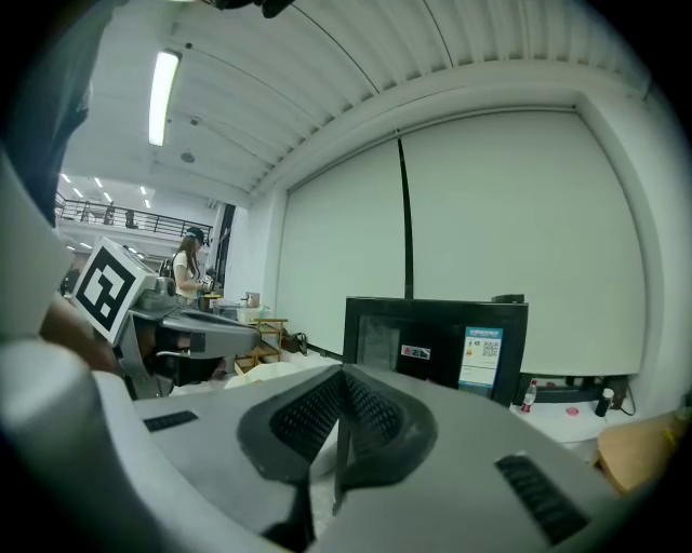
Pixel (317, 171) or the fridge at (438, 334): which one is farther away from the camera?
pixel (317, 171)

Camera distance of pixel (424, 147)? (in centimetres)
106.5

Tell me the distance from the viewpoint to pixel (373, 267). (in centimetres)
127.3

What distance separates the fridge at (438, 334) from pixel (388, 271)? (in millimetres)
950

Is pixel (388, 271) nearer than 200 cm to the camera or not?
yes

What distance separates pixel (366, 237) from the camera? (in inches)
52.4

